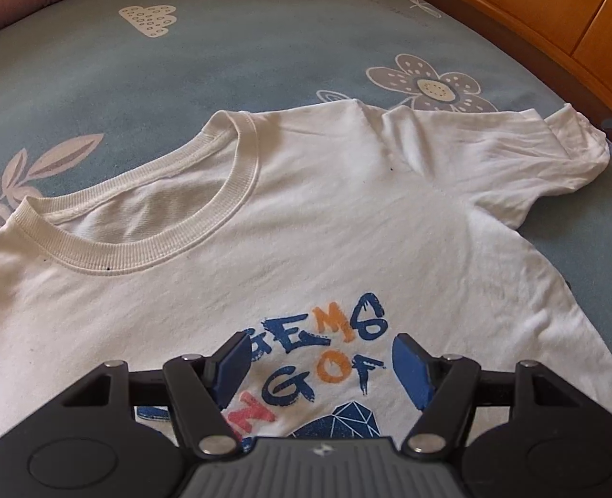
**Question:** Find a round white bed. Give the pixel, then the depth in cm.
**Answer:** No round white bed in view, so I can't say.

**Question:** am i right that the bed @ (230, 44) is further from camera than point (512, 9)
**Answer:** No

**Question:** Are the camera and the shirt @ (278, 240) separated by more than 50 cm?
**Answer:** No

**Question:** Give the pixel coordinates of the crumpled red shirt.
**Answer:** The camera can't see the crumpled red shirt from here.

